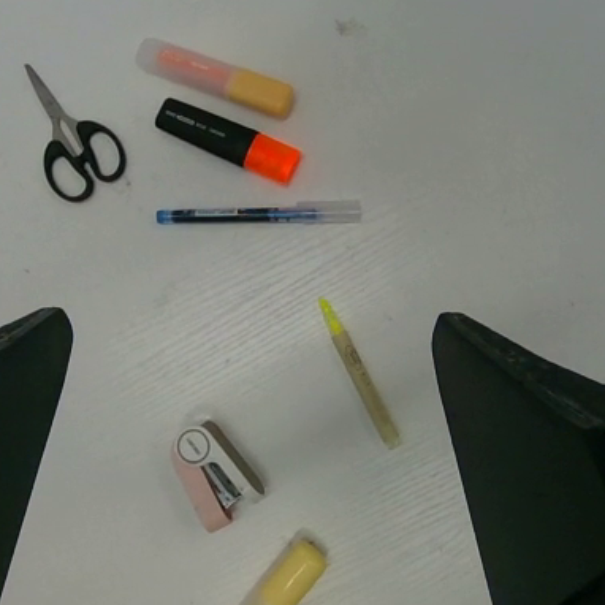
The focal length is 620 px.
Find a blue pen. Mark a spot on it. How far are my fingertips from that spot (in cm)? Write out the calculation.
Where the fingertips would meet: at (251, 322), depth ≈ 14.9 cm
Blue pen: at (328, 211), depth ≈ 42.5 cm
Ahead = object depth − fingertip depth = 42.5 − 14.9 = 27.6 cm
Right of the fingertips ≈ 4.3 cm
Down from the fingertips ≈ -4.5 cm
Distance = √(ahead² + right² + down²) = √(27.6² + 4.3² + (-4.5)²) = 28.3 cm
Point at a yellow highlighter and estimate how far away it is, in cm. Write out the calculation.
Location: (366, 388)
Edges: (321, 298), (395, 446)
Span in pixels = √((395 − 321)² + (446 − 298)²) = 165 px
Actual span ≈ 10.7 cm
Depth = focal length × actual span / span in pixels = 620 × 10.7 / 165 = 40.2 cm
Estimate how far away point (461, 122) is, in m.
0.43
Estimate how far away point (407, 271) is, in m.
0.42
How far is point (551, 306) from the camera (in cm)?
40.4
